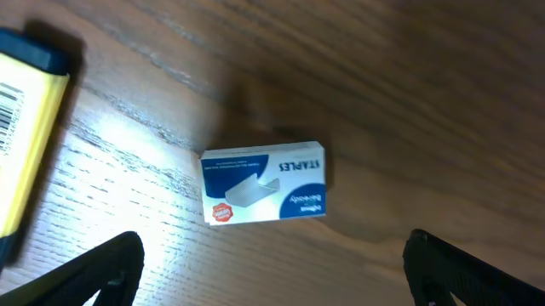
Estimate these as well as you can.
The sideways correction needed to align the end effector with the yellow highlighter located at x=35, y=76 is 83 millimetres to the left.
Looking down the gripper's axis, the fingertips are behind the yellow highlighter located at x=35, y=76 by 27 millimetres.
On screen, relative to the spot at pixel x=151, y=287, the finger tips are higher.
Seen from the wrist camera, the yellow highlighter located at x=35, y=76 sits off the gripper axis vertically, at 55 millimetres up.
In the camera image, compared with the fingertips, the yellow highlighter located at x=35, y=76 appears higher.
